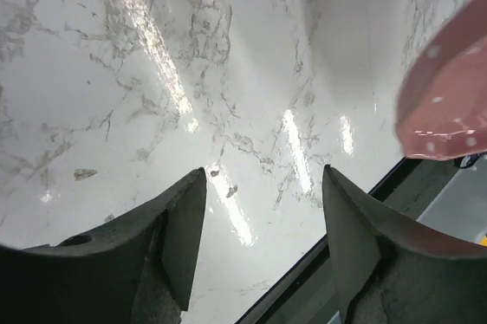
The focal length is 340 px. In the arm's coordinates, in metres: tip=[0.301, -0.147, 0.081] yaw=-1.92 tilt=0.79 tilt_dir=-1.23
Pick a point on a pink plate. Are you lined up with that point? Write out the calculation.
Pink plate: at (468, 97)
Where the gripper would land if lowered straight down: (185, 124)
Error right in the image ≈ 0.097 m
Error up in the image ≈ 0.026 m
Image right, in the arm's axes = (cos(yaw), sin(yaw)) = (cos(-1.92), sin(-1.92)) = (-0.342, -0.940)
Image up, in the arm's axes = (-sin(yaw), cos(yaw)) = (0.940, -0.342)
Move = error right · image right + error up · image up = 0.097 · (-0.342, -0.940) + 0.026 · (0.940, -0.342) = (-0.009, -0.100) m
Goal = tip + move = (0.301, -0.147) + (-0.009, -0.100) = (0.292, -0.247) m
Length of the move = √((-0.009)² + (-0.100)²) = 0.100 m
Lined up (within 0.02 m)? 0.100 ≥ 0.02, so no
